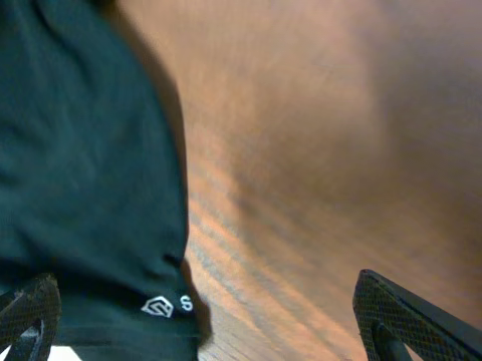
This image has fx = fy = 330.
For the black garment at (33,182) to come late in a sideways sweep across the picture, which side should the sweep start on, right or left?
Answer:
right
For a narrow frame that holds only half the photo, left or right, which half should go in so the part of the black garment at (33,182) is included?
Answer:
left
